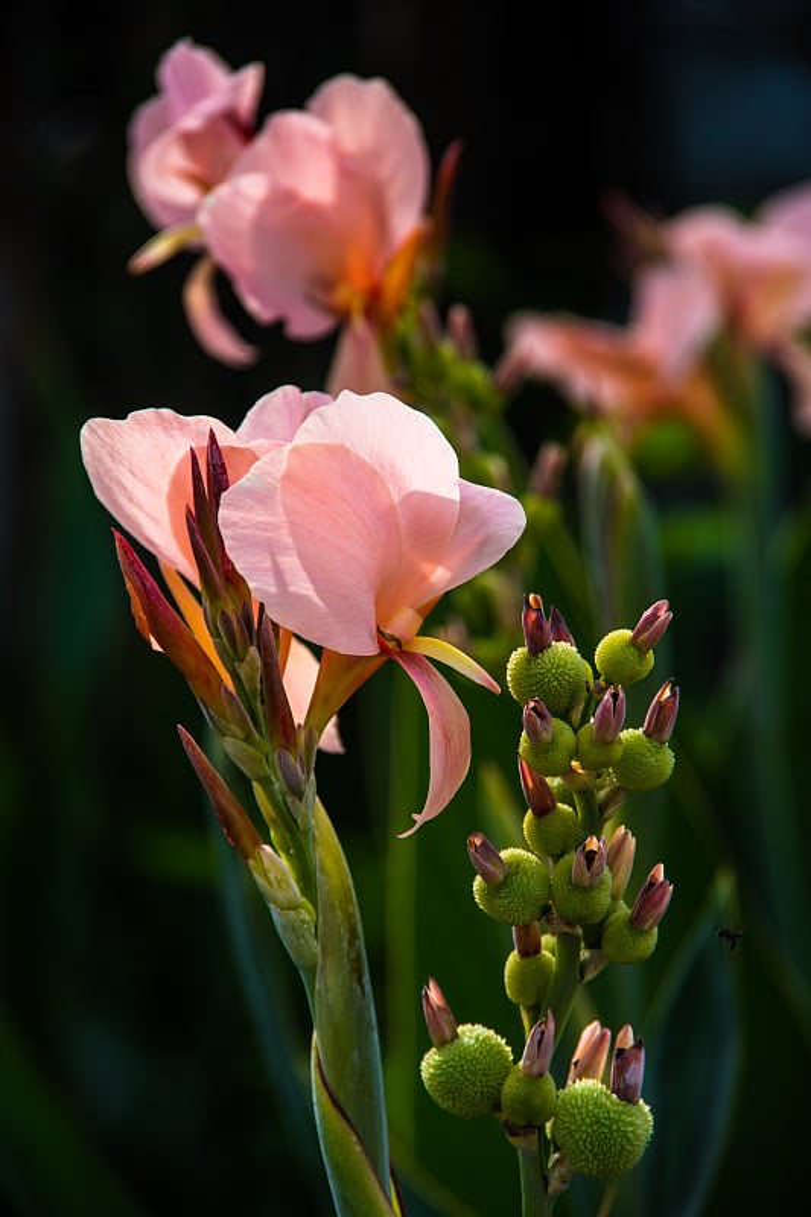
For my lab report, what is the width of the red-tinged bud at pixel <169, 629>?
0.9 centimeters

Could you tell me whether the green seed pod at pixel <600, 1129> would fit into a gap 4 centimeters wide?
yes

the depth at the pink petal at pixel <438, 735>?
49.8 centimeters

Okay, and how long is the red-tinged bud at pixel <169, 629>?
4.7 centimeters

